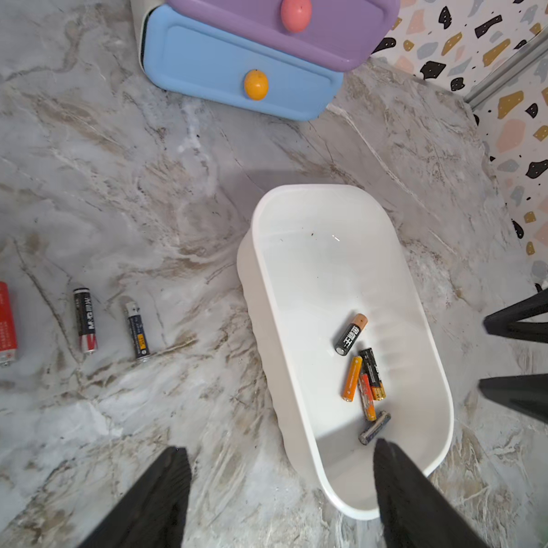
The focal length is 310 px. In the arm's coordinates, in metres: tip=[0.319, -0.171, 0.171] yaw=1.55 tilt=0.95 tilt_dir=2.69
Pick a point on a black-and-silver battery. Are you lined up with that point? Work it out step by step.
Black-and-silver battery: at (82, 293)
Spot straight below the gripper: (172, 431)
Offset right in the image ~ -0.072 m
Offset up in the image ~ 0.084 m
Image right, in the arm's axes = (cos(yaw), sin(yaw)) = (cos(1.55), sin(1.55)) = (0.021, 1.000)
Image up, in the arm's axes = (-sin(yaw), cos(yaw)) = (-1.000, 0.021)
Move = offset right * image right + offset up * image up = -0.072 * (0.021, 1.000) + 0.084 * (-1.000, 0.021) = (-0.086, -0.070) m
Target = tip + move = (0.319, -0.171) + (-0.086, -0.070) = (0.233, -0.241) m
Distance to move = sqrt((-0.086)**2 + (-0.070)**2) = 0.111 m
Lined up (within 0.02 m)? 0.111 >= 0.02, so no
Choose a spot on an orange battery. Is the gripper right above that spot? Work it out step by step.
Orange battery: at (356, 360)
Spot straight below the gripper: (172, 431)
Offset right in the image ~ 0.173 m
Offset up in the image ~ 0.058 m
Image right, in the arm's axes = (cos(yaw), sin(yaw)) = (cos(1.55), sin(1.55)) = (0.021, 1.000)
Image up, in the arm's axes = (-sin(yaw), cos(yaw)) = (-1.000, 0.021)
Move = offset right * image right + offset up * image up = 0.173 * (0.021, 1.000) + 0.058 * (-1.000, 0.021) = (-0.054, 0.174) m
Target = tip + move = (0.319, -0.171) + (-0.054, 0.174) = (0.265, 0.003) m
Distance to move = sqrt((-0.054)**2 + 0.174**2) = 0.182 m
Lined up (within 0.02 m)? 0.182 >= 0.02, so no
